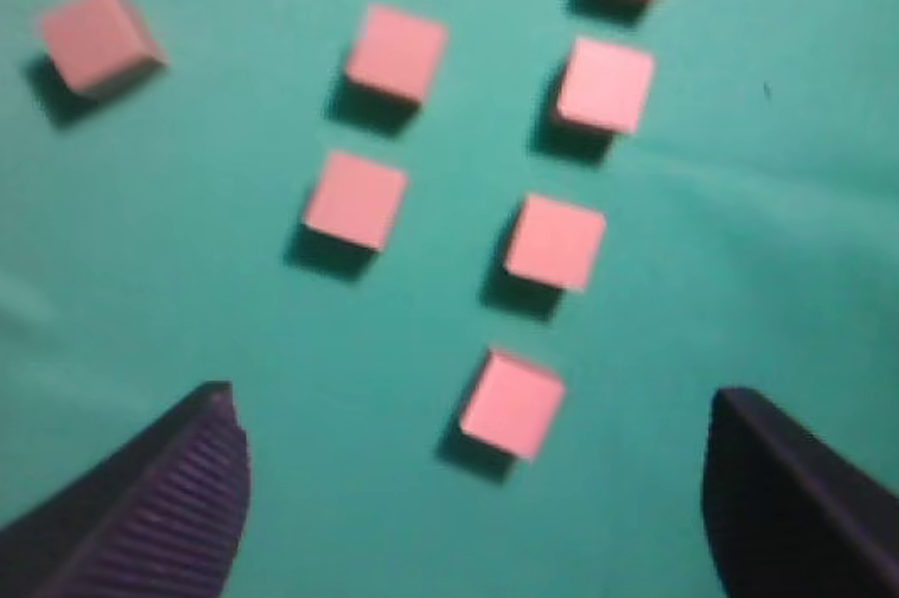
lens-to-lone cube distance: 0.302 m
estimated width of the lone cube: 0.036 m
